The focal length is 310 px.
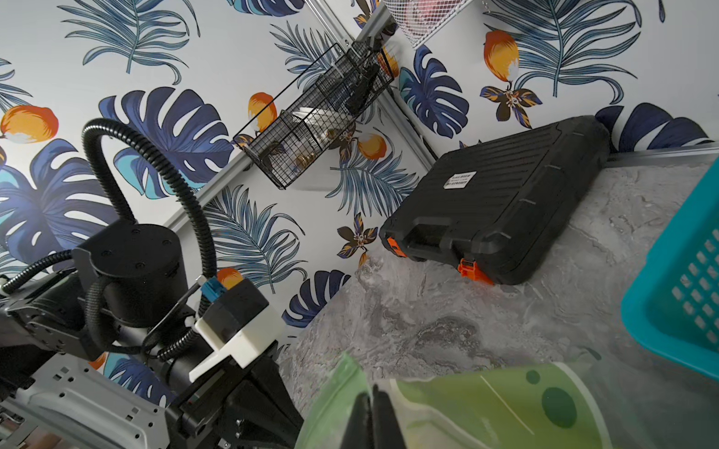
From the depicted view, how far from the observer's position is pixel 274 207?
2.755 ft

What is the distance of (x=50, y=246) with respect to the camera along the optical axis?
0.678 m

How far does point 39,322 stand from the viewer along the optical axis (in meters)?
0.297

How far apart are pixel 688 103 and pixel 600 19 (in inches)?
5.74

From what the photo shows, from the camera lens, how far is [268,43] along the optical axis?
2.484 ft

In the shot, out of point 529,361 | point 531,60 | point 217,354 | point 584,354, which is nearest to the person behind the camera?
point 217,354

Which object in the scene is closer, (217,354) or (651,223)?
(217,354)

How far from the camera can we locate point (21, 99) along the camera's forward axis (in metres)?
0.642

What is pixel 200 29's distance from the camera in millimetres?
715

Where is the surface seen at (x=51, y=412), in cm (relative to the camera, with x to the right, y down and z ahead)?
(-40.5, 23.2, 41.9)

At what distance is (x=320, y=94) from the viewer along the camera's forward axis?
76.2cm

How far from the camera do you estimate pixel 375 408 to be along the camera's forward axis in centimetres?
8.2

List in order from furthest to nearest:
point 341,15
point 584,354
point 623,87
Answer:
point 341,15, point 623,87, point 584,354

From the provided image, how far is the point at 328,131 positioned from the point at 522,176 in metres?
0.449

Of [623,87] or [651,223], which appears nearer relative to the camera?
[651,223]

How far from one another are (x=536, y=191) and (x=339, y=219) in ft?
1.850

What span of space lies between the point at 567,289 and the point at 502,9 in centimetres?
39.4

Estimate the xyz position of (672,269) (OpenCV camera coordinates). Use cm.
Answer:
(21.6, 2.9, 20.0)

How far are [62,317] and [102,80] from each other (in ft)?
1.923

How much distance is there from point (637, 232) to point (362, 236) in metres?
0.649

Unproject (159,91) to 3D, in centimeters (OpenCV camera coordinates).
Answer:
(-43.6, -27.1, 70.8)

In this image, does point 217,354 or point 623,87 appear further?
point 623,87

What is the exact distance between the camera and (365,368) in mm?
524
